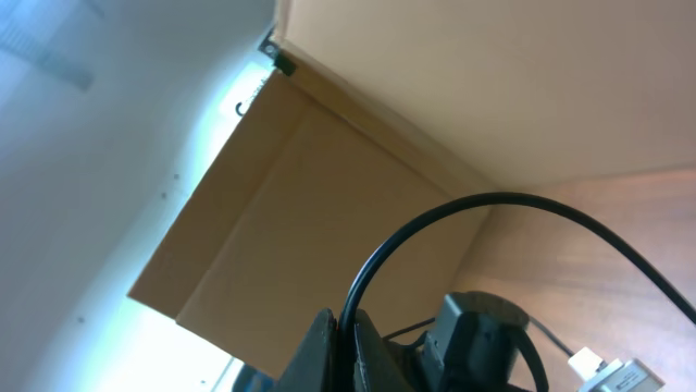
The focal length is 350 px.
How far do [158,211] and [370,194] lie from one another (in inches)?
64.94

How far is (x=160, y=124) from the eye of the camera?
7.013ft

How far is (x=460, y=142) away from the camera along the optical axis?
0.933 m

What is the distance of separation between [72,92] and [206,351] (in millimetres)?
1731

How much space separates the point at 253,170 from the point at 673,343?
2.856 feet

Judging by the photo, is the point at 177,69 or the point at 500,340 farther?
the point at 177,69

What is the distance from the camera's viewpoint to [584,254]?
681mm

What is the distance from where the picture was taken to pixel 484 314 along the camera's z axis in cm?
29.8

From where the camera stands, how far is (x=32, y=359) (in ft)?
6.480

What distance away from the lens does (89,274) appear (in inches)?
80.60

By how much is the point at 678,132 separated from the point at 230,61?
223.3 centimetres

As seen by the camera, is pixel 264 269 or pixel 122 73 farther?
pixel 122 73

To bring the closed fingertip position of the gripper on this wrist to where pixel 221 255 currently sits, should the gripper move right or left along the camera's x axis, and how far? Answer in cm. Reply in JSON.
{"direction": "left", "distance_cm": 31.8}

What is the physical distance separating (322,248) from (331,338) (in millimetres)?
895

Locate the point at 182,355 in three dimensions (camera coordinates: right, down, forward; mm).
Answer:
(-994, 981, 2145)

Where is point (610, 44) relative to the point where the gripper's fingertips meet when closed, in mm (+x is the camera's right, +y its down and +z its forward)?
(363, -240, 381)

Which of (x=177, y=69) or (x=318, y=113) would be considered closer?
(x=318, y=113)

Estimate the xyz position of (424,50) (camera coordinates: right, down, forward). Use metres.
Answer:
(0.156, -0.281, 0.685)

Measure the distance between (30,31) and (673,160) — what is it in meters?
2.820

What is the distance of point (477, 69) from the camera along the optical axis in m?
0.651

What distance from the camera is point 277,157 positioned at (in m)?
0.951

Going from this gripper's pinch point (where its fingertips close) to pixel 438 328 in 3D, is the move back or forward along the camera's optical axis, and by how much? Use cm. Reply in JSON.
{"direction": "forward", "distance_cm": 22.9}

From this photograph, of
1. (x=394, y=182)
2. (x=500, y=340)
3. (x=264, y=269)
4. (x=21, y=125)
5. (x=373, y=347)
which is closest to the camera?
(x=373, y=347)

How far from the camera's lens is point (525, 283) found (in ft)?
2.528

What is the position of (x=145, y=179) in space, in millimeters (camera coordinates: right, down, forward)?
(-1200, -97, 2112)

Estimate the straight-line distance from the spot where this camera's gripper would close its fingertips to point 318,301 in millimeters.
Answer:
892

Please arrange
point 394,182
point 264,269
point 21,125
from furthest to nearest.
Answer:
point 21,125 > point 394,182 > point 264,269
